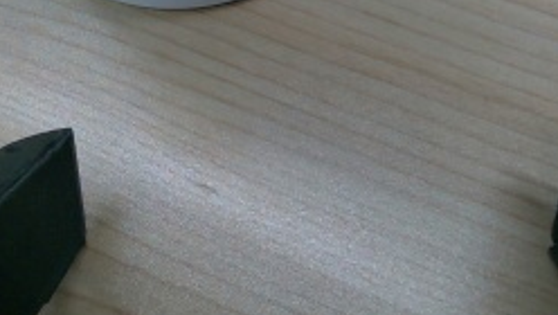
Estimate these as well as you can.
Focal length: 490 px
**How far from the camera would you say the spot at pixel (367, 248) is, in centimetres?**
around 9.6 cm

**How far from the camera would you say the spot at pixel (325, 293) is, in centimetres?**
around 9.3 cm

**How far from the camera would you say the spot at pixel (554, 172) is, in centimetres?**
around 10.2 cm

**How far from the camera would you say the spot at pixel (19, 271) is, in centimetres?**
around 6.9 cm

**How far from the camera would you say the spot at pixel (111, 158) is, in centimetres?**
around 10.3 cm

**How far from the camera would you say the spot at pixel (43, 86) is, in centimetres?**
around 10.9 cm

